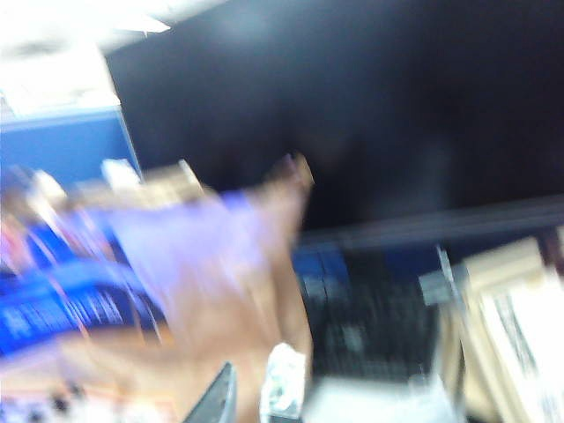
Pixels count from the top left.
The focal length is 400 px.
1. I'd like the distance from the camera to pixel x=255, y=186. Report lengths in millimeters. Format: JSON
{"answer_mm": 590}
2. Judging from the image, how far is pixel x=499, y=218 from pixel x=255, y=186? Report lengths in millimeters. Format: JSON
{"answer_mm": 322}
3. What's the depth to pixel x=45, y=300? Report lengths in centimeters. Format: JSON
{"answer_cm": 43.0}
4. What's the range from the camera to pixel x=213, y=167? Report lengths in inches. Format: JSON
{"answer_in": 24.0}
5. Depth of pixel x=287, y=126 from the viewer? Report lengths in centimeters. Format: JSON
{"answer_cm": 54.7}
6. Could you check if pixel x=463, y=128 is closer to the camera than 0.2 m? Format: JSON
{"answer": false}
